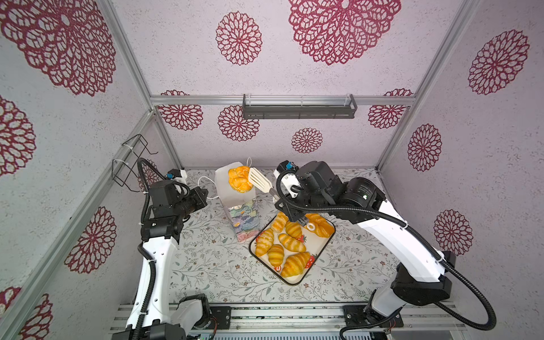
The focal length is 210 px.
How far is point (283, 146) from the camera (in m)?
1.181
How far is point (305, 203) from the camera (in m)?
0.499
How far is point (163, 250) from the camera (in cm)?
47.0
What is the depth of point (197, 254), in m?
0.915
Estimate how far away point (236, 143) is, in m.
1.156
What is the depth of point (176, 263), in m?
0.890
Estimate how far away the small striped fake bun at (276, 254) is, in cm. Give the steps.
Actual span ≈ 9.2 cm
Opposite edges: (276, 243), (276, 266)
Span in the image = 266 − 243 = 23 px
Depth = focal length × actual span ÷ span in the image = 210 × 9.2 ÷ 23 = 84.0 cm
